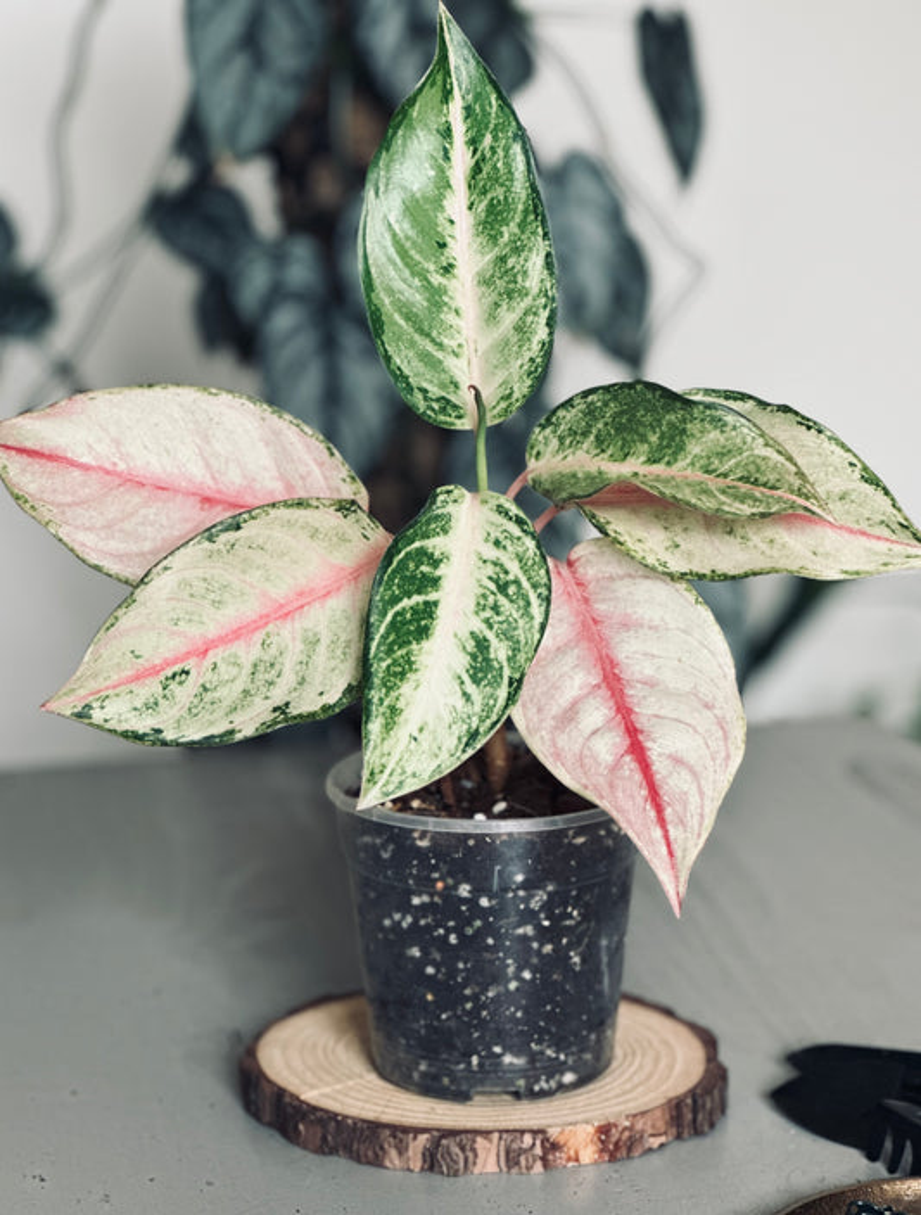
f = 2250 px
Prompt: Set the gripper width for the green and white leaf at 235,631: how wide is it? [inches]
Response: I'd put it at 2.7in.

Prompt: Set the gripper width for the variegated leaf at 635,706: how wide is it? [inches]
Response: I'd put it at 2.8in.

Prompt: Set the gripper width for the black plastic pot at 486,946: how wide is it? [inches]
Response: I'd put it at 4.3in.

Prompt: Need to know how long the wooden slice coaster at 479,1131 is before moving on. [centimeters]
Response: Roughly 17.2cm.

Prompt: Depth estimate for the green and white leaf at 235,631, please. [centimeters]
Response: The green and white leaf at 235,631 sits about 74.2cm away.

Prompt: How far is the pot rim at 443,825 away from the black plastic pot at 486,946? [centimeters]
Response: 4.6cm

